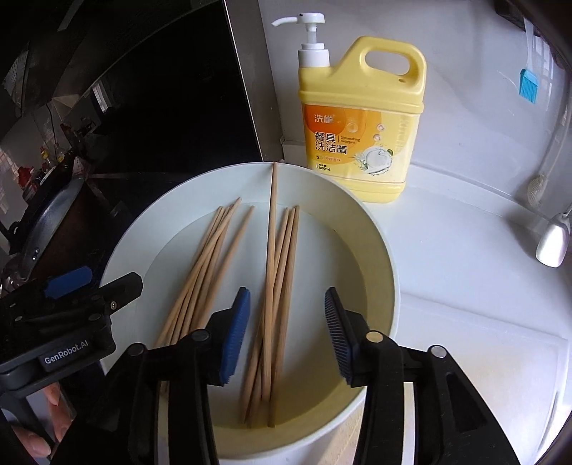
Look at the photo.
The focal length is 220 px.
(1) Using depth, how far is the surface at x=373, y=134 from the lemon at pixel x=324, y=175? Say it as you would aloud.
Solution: no lemon in view
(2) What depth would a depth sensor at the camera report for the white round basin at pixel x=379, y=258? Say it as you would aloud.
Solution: seventeen centimetres
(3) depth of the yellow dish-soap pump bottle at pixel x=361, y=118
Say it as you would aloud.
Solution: nineteen centimetres
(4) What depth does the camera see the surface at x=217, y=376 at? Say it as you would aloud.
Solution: six centimetres
